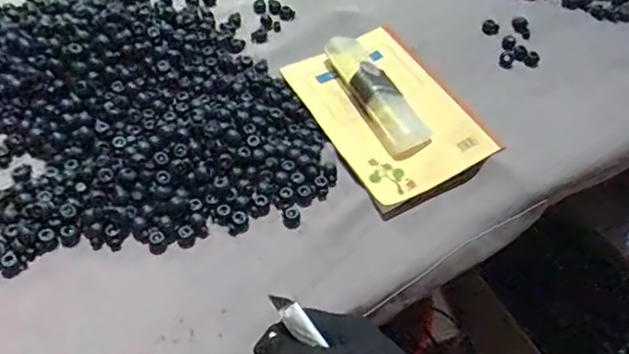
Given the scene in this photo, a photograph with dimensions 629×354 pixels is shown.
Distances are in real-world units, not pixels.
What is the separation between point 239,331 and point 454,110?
302 mm

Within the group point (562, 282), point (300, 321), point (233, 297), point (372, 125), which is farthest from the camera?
point (562, 282)

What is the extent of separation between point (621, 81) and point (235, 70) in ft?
1.599

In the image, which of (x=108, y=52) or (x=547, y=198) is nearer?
(x=547, y=198)

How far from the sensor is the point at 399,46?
60.7 cm

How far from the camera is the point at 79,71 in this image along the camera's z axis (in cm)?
54.4

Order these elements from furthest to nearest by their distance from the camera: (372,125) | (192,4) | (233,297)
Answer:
(192,4) → (372,125) → (233,297)

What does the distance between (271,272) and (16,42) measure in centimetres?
36.3

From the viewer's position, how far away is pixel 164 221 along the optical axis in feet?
1.548

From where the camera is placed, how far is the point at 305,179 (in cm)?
51.3

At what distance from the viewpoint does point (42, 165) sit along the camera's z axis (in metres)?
0.500

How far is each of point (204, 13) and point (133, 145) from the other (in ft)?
0.760

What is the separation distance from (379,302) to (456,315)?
391 millimetres

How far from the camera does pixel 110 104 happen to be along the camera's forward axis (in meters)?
0.539

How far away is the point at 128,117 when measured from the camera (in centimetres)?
53.7

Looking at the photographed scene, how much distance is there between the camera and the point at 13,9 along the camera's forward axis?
63.4 centimetres

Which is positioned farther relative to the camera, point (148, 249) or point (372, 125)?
point (372, 125)

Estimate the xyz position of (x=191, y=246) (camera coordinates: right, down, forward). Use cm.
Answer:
(-10.6, 6.0, 46.9)

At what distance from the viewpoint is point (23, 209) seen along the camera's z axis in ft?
1.532

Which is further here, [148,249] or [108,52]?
[108,52]

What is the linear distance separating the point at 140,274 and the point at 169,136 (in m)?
0.134

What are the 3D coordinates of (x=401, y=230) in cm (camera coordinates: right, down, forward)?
(7.9, 4.8, 49.0)

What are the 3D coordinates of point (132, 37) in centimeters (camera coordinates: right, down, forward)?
(-19.4, -14.9, 57.9)
